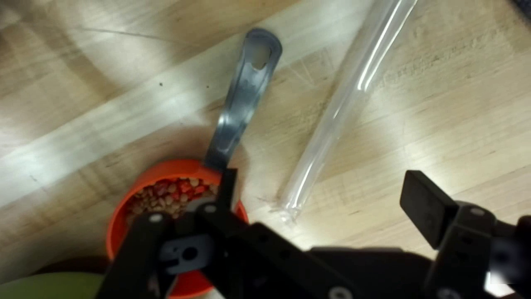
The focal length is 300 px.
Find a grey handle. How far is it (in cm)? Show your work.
Location: (244, 99)
Endpoints: (221, 172), (267, 30)
Apparent size = √((267 - 221)² + (172 - 30)²) = 149 px
Physical size ≈ 8.4 cm
Distance from the camera = focal length · physical size / apparent size = 300 · 8.4 / 149 = 16.9 cm
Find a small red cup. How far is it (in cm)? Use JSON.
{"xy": [174, 166], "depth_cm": 17.7}
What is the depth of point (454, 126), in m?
0.190
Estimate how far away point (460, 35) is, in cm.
16.6
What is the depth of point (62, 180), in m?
0.191
